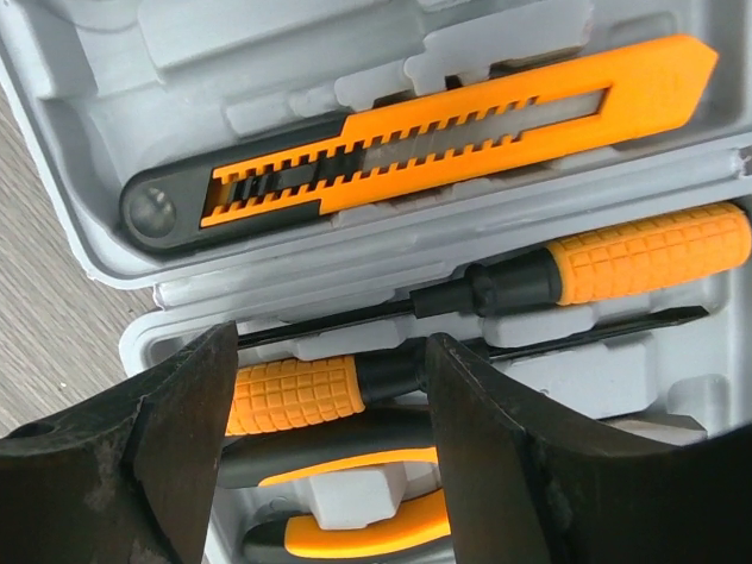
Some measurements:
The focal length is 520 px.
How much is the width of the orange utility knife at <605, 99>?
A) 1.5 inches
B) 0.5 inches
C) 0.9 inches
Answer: C
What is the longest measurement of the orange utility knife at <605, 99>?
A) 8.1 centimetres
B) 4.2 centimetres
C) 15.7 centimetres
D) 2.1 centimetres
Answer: C
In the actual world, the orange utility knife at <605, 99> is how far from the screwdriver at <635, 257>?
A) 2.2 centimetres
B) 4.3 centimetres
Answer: B
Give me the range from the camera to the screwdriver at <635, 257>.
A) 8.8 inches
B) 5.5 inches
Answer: B
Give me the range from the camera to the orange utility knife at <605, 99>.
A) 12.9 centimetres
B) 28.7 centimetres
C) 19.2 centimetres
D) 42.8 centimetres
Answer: A
